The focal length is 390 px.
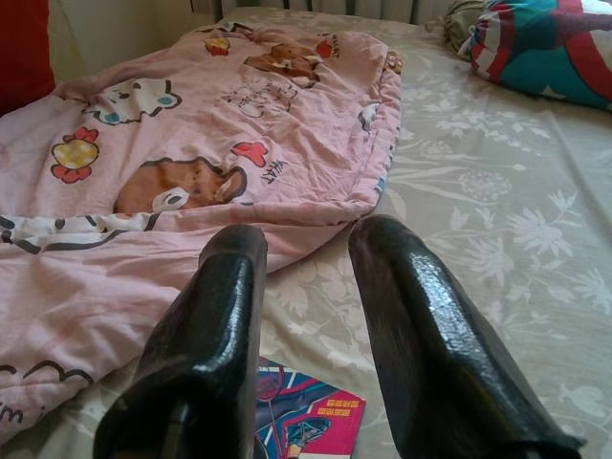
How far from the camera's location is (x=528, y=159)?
68.1 centimetres

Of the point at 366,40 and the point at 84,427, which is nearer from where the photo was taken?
the point at 84,427

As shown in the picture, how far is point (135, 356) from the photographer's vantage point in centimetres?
36.8

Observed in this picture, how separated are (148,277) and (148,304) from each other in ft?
0.114

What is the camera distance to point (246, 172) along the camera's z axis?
565mm

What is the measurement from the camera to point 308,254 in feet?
1.586

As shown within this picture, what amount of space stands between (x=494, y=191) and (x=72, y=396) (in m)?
0.615

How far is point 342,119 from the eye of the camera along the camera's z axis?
28.61 inches

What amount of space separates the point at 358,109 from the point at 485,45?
1.246 ft

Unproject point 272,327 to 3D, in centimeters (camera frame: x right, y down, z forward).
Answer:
(-3.3, 11.2, 41.6)

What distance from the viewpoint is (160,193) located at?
545 millimetres

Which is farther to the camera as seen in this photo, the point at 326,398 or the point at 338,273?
the point at 338,273

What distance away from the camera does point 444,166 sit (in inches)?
25.87

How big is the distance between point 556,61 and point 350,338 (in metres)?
0.765

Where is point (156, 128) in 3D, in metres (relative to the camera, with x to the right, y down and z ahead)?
(-0.256, -0.168, 0.672)

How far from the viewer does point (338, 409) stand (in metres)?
0.348

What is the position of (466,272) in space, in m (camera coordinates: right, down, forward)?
(0.208, 0.061, 0.486)

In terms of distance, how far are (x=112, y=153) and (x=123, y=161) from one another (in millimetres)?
30

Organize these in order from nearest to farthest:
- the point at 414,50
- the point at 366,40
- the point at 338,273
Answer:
the point at 338,273 → the point at 366,40 → the point at 414,50

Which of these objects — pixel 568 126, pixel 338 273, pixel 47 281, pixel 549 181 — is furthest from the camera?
pixel 568 126

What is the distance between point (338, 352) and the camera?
1.306ft

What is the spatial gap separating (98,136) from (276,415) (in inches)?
21.15

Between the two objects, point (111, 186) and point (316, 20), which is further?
point (316, 20)
